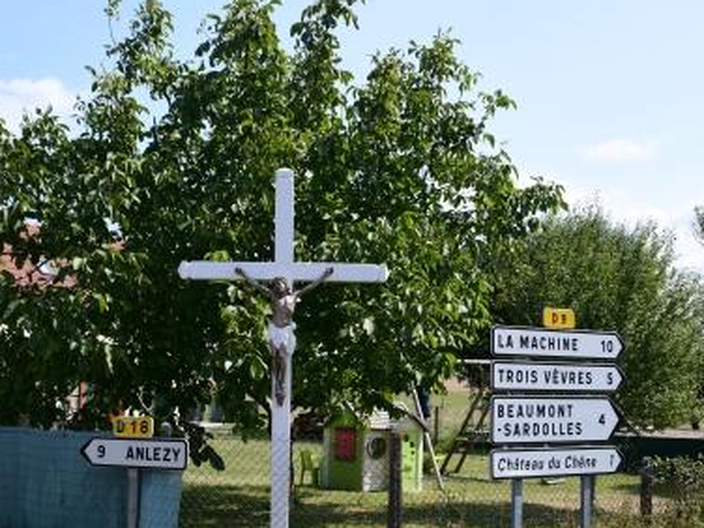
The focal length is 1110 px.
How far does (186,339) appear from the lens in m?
11.6

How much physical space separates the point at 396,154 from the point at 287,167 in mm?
1585

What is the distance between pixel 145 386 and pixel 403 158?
3861 mm

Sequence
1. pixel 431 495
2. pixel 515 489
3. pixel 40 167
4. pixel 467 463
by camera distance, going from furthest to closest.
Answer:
pixel 467 463, pixel 431 495, pixel 40 167, pixel 515 489

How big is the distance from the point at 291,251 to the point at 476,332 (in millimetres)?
4353

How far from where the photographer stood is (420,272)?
37.7 ft

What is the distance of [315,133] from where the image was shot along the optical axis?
12315 millimetres

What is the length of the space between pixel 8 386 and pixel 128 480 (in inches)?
99.6

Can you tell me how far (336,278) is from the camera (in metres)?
10.1

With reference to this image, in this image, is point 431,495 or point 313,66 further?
point 431,495

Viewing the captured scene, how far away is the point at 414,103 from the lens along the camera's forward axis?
12933 millimetres

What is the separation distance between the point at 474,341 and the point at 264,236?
2.77 metres

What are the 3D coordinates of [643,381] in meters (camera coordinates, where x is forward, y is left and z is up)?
(22.75, -5.85, -2.36)

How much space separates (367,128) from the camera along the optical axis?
12.6 meters

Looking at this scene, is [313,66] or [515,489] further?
[313,66]

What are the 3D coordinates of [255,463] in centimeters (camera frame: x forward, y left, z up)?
(2101, 183, -380)

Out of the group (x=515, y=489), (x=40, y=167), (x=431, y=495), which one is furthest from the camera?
(x=431, y=495)

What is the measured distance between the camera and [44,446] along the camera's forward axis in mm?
10379

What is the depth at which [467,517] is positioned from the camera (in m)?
14.0

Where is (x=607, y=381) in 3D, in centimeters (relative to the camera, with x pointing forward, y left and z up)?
(1015, -229, -106)

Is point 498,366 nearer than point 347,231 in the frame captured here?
Yes

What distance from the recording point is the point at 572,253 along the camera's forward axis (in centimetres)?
2388

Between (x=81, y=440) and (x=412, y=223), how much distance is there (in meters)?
3.95
